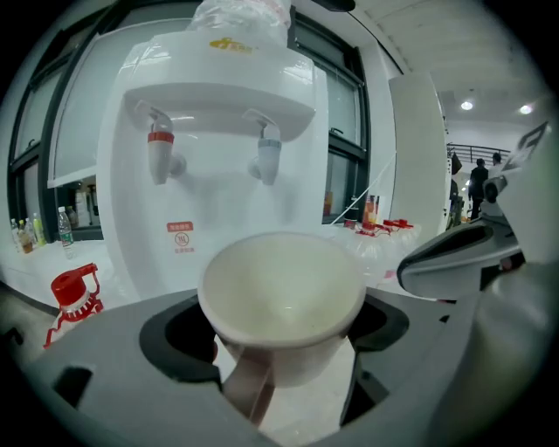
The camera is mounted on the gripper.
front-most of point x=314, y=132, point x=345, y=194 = Point x=314, y=132
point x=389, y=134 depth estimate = 0.820 metres
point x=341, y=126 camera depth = 0.926 metres
